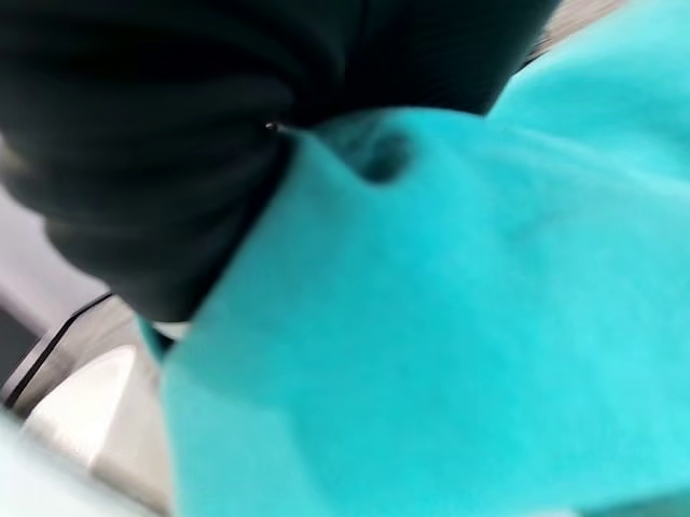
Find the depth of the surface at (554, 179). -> 0.077 m
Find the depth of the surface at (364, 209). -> 0.065 m
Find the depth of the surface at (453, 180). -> 0.071 m
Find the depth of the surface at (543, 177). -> 0.077 m
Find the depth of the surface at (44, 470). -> 0.141 m
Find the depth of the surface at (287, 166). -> 0.067 m
